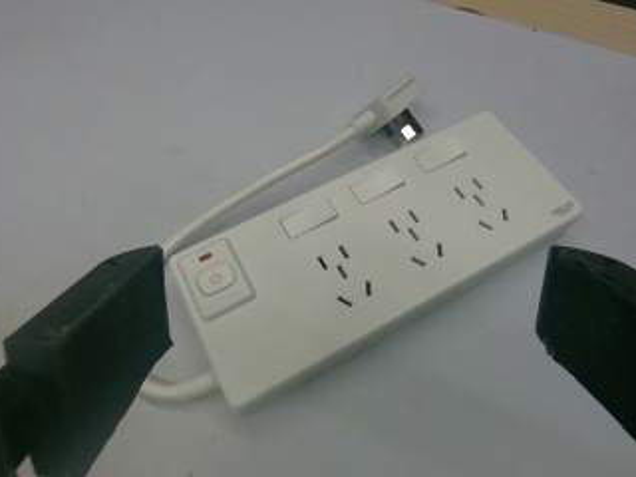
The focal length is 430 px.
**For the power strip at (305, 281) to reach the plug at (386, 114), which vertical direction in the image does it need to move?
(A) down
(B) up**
B

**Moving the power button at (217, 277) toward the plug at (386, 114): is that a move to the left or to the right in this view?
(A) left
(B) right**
B

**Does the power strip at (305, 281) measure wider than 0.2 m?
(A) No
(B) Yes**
A

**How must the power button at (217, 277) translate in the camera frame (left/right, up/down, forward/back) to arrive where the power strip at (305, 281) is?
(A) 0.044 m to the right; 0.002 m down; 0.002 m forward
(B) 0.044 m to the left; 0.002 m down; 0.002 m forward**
A

